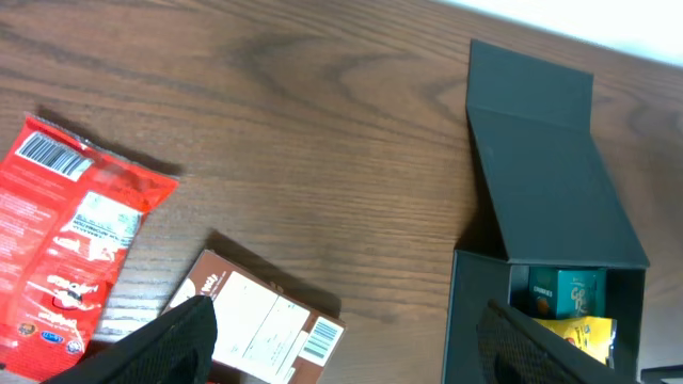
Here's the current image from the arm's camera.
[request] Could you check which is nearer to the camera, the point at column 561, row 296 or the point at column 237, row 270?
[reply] the point at column 237, row 270
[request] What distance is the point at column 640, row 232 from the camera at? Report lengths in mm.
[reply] ~496 mm
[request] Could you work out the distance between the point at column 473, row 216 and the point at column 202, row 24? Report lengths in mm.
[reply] ~339 mm
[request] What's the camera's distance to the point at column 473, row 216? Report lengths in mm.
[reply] ~399 mm
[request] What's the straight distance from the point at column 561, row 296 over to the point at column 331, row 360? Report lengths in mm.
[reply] ~265 mm
